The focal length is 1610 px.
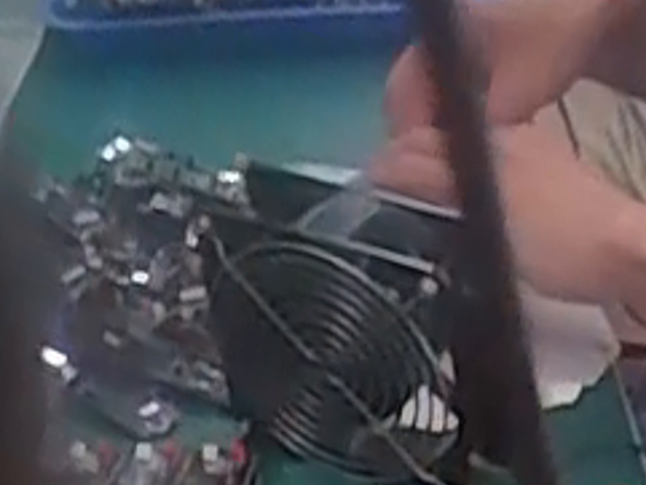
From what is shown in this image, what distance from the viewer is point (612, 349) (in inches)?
30.03

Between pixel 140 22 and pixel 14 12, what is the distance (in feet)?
0.546

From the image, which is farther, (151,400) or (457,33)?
(457,33)

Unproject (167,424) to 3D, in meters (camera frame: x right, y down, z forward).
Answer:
(-0.069, 0.081, 0.707)

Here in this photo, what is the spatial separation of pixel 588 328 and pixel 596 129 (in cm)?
77.0

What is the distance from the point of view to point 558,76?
2.904 ft

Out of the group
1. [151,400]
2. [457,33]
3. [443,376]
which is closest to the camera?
[443,376]

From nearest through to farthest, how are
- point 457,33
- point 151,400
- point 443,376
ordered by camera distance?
point 443,376
point 151,400
point 457,33

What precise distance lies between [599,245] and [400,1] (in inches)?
20.18

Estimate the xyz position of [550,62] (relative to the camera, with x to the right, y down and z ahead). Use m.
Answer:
(0.123, -0.097, 0.873)

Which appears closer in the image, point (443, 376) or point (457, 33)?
point (443, 376)

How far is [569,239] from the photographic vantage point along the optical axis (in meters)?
0.682

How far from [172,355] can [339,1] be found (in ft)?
1.526

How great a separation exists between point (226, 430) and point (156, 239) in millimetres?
143

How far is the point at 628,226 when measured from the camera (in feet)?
2.243

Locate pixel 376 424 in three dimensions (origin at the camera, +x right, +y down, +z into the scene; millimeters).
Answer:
(22, 74, 650)

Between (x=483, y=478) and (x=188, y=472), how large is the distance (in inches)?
5.35

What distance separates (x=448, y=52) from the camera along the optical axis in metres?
0.874

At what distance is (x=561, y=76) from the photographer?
34.88 inches

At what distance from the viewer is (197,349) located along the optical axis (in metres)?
0.743

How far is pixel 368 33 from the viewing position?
1159 mm

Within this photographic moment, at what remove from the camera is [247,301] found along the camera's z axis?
63.9 cm
